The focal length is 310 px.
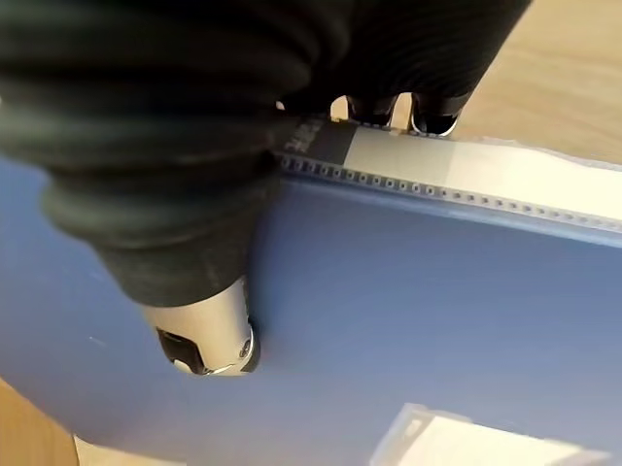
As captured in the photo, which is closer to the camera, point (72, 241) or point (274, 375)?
point (72, 241)

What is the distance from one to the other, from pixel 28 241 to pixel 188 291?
0.090 meters

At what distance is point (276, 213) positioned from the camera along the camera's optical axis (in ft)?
0.284

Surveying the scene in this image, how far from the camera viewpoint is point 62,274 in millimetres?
129

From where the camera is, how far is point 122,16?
0.042m

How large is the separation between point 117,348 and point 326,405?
0.104 metres

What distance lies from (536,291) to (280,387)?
106mm

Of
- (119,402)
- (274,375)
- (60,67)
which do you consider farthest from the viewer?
(119,402)

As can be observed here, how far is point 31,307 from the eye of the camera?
147mm

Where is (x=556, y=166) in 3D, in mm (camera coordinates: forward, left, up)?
(84, -72, 22)

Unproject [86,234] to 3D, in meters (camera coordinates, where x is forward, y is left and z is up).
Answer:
(0.062, 0.043, 0.003)

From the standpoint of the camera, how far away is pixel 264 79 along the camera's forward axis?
57mm

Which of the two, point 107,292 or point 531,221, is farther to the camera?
point 107,292

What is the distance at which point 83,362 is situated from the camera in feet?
0.561

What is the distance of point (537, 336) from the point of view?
0.108 m

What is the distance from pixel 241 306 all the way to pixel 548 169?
9.5 cm

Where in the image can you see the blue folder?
[408, 321]

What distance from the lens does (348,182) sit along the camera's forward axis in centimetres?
8.0
